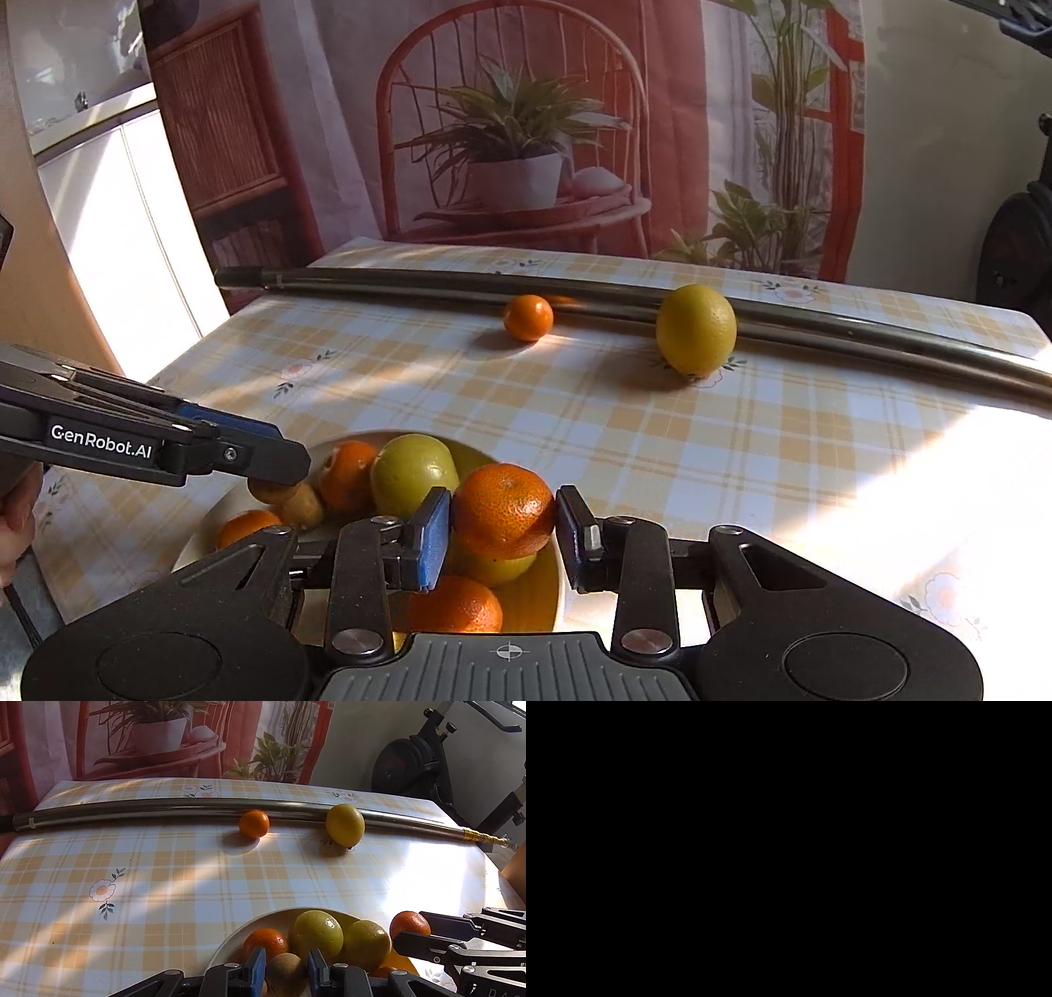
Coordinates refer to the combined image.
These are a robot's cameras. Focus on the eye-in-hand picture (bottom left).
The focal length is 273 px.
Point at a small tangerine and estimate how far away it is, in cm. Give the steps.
Location: (254, 824)
Endpoints: (239, 827), (270, 823)
Apparent size = sqrt((270 - 239)^2 + (827 - 823)^2) = 31 px
True size ≈ 3.9 cm
Depth = focal length * true size / apparent size = 273 * 3.9 / 31 = 34.3 cm
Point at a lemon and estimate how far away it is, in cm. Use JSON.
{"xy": [345, 824], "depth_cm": 34.8}
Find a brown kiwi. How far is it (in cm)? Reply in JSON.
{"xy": [286, 975], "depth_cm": 13.5}
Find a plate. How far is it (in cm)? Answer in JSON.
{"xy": [235, 937], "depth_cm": 21.2}
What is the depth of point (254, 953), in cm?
13.0
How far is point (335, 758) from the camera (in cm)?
138.1
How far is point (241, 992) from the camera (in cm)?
10.0
